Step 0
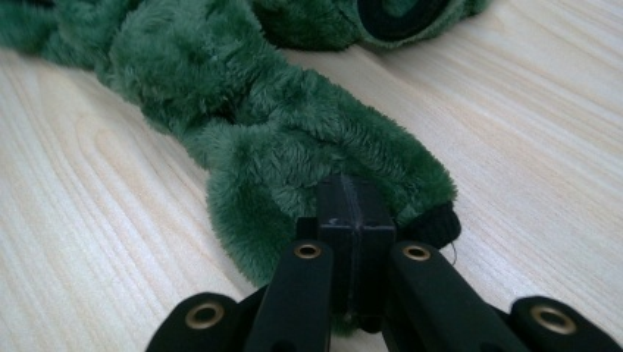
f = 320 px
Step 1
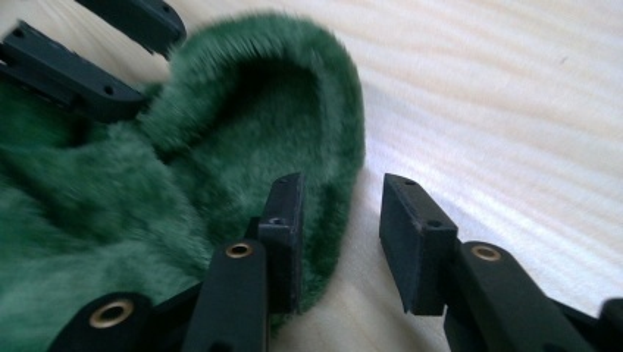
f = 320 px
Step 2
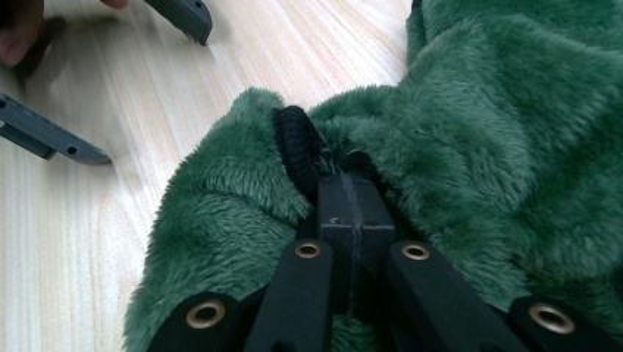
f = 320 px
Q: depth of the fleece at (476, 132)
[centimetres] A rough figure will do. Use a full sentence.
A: Along the camera's viewing axis, the fleece at (476, 132) is 10 cm out.
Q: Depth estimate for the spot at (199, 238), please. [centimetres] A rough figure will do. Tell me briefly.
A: The spot at (199, 238) is at a depth of 8 cm.
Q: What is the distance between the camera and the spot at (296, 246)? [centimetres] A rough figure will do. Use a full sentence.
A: Relative to the camera, the spot at (296, 246) sits at a depth of 7 cm.
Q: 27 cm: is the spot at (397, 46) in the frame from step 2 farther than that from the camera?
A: No.
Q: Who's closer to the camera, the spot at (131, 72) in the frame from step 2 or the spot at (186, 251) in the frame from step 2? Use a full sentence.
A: For the spot at (131, 72) in the frame from step 2 versus the spot at (186, 251) in the frame from step 2, closer to the camera is the spot at (186, 251) in the frame from step 2.
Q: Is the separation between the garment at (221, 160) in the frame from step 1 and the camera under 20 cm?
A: Yes.
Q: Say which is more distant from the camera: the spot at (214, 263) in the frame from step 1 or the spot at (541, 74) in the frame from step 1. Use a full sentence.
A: Of the spot at (214, 263) in the frame from step 1 and the spot at (541, 74) in the frame from step 1, the one with the larger depth is the spot at (541, 74) in the frame from step 1.
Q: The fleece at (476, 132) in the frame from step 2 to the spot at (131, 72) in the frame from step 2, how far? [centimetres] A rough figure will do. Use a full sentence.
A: The distance of the fleece at (476, 132) in the frame from step 2 from the spot at (131, 72) in the frame from step 2 is about 18 cm.
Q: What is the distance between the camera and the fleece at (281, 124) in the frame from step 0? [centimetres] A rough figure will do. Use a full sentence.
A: The camera is separated from the fleece at (281, 124) in the frame from step 0 by 10 cm.
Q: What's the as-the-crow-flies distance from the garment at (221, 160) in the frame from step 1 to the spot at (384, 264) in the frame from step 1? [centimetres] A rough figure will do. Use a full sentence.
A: As the crow flies, the garment at (221, 160) in the frame from step 1 to the spot at (384, 264) in the frame from step 1 is 7 cm.
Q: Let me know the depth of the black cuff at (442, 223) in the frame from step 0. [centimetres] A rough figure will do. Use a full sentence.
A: In camera coordinates, the black cuff at (442, 223) in the frame from step 0 has a depth of 9 cm.
